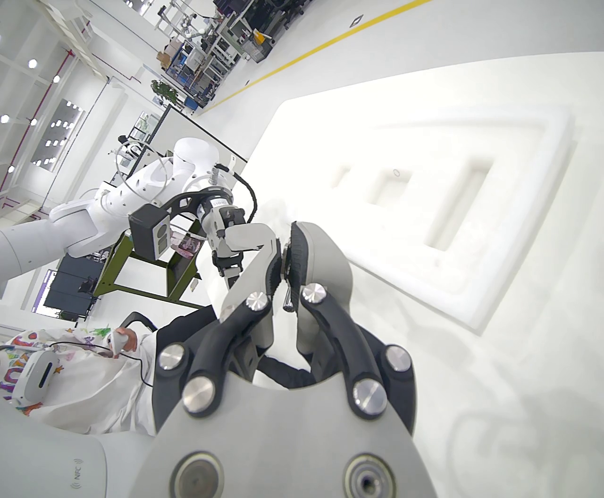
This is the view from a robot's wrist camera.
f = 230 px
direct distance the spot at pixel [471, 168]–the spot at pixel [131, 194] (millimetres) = 492
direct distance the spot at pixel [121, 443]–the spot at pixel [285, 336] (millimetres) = 305
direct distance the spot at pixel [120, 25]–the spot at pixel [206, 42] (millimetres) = 1949
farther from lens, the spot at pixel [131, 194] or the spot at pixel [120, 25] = spot at pixel [120, 25]
